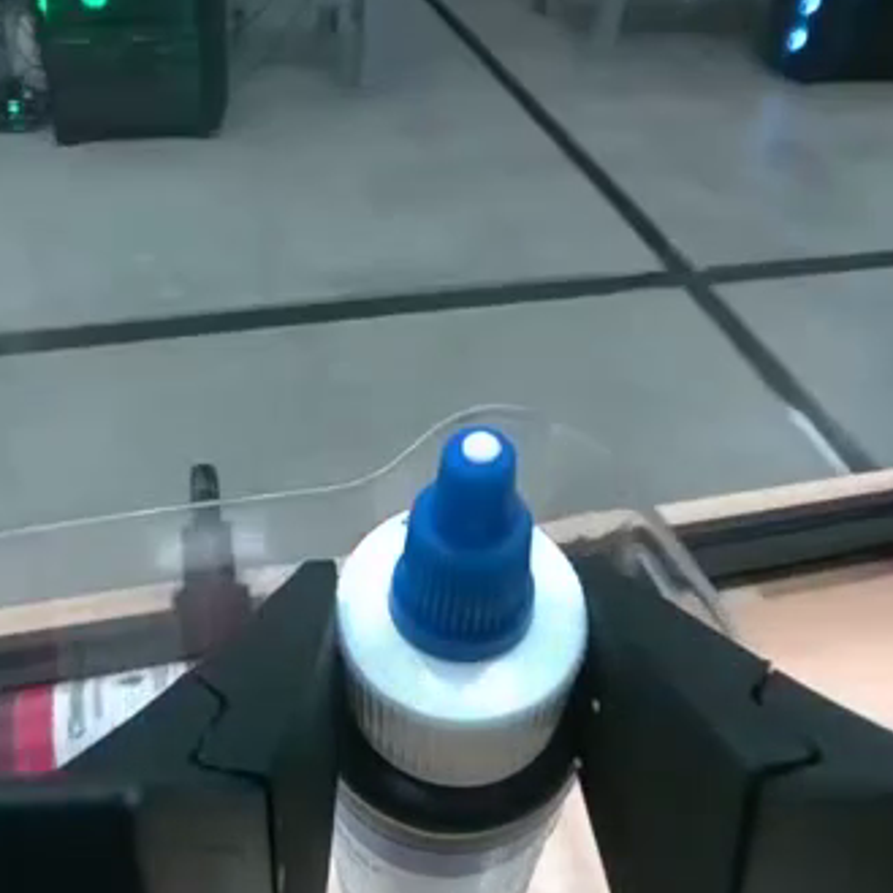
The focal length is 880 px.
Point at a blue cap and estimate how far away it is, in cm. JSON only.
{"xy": [460, 612], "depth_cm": 8.4}
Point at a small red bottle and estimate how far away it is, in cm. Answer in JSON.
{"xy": [33, 734], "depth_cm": 23.5}
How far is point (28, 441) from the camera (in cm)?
167.4
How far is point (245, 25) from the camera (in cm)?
326.7
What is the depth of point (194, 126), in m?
2.680
